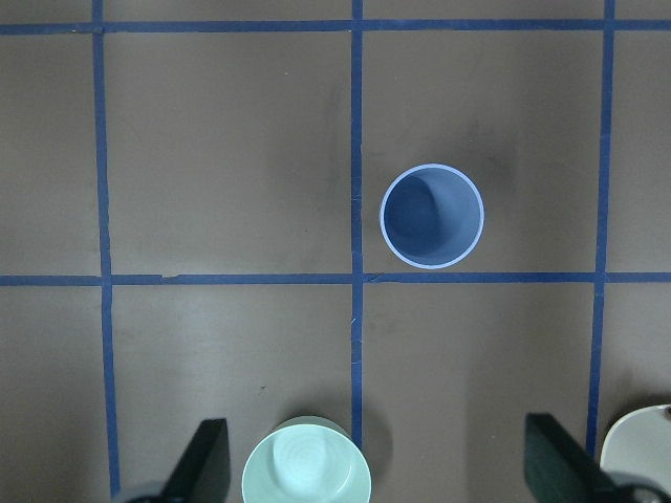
Input: Give the depth of pixel <50, 390> relative to the camera. Measure in cm. Answer in a sentence.
Output: The depth is 48.8 cm.
Input: is pixel <540, 425> more distant from the lens than pixel <377, 424>
Yes or no?
Output: no
Input: Pixel <137, 271> is how far from the camera in cm? Tell me briefly.
Output: Around 47.6 cm.
Input: distance camera pixel <107, 415>
Measure in cm. Answer in a sentence.
Output: It's about 49.0 cm away.
Input: Let me check the distance from pixel <151, 418> to pixel <50, 390>. Measure in cm. Tell me briefly.
Output: Around 10.5 cm.
Input: Tell me the distance from the camera to pixel <385, 109>. Measure in cm. Tell me briefly.
Output: 46.1 cm from the camera.
Input: Less than 27 cm from the camera: is that where pixel <151, 418> is? Yes or no?
Output: no
